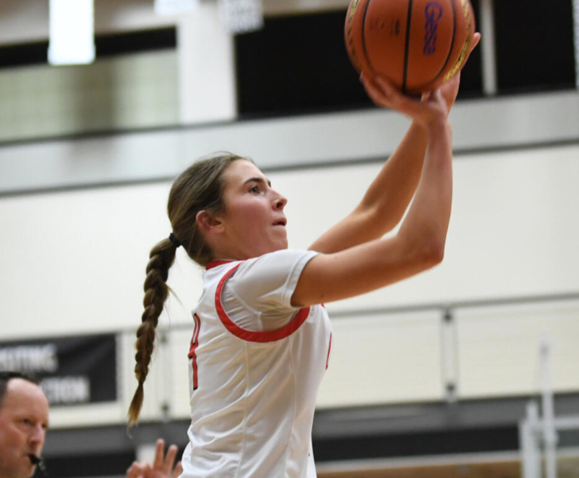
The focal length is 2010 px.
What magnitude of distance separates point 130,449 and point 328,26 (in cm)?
558

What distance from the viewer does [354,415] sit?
62.4ft

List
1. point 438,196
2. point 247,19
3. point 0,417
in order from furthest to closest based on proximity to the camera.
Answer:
point 247,19 → point 0,417 → point 438,196

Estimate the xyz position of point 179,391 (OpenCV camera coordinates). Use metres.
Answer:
(-1.07, 1.49, 19.70)

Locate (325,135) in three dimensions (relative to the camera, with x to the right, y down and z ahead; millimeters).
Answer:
(389, -1131, 22049)

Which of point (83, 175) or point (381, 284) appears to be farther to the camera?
point (83, 175)

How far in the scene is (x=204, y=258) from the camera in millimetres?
4785

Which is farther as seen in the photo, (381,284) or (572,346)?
(572,346)

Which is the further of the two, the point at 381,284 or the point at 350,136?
the point at 350,136

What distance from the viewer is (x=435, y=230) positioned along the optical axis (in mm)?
3785

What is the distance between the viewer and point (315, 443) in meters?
18.7

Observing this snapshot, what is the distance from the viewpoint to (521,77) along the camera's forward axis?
21.8 metres

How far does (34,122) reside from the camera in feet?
76.4

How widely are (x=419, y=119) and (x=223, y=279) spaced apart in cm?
54

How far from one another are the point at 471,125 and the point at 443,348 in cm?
323

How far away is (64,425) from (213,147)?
3.78m

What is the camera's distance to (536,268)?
20856mm

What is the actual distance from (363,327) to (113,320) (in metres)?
3.47

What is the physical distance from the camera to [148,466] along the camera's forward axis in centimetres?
635

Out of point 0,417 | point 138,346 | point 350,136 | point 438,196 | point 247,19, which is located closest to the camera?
point 438,196

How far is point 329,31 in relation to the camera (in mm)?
22299

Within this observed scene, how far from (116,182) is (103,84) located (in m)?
1.23

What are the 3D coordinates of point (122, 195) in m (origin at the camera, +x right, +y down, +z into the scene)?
(-1.86, -0.49, 22.46)
